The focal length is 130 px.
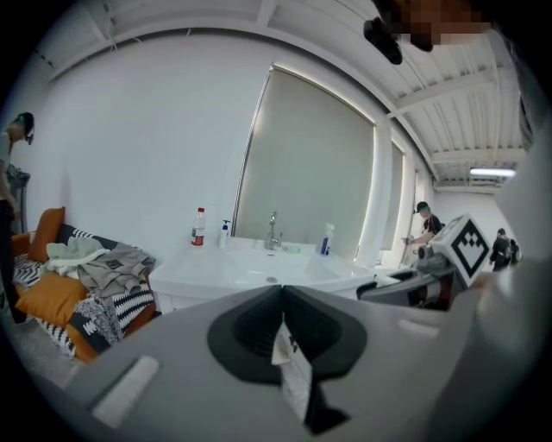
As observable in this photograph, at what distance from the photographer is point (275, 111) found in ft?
3.105

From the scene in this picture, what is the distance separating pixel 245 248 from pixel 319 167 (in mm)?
963

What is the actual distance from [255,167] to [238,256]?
0.689 meters

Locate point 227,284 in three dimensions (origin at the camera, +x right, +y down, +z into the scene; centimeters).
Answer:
(-15.8, 19.7, 36.5)

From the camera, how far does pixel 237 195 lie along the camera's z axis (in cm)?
94.9

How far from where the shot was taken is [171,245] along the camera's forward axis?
0.703 metres

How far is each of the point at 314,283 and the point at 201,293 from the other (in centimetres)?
39.3

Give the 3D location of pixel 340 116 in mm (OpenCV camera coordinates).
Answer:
(702, -1189, 1154)

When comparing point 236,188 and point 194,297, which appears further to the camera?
point 236,188

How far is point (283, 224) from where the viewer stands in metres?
1.107

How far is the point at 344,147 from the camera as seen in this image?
47.83 inches

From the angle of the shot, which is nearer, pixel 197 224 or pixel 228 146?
pixel 197 224

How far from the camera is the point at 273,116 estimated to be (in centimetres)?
95.0

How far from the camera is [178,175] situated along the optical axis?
67.3 centimetres

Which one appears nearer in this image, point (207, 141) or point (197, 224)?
point (197, 224)

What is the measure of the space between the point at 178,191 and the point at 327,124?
144.8 centimetres

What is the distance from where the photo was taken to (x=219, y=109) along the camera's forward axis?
691 mm

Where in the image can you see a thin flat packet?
(291, 373)
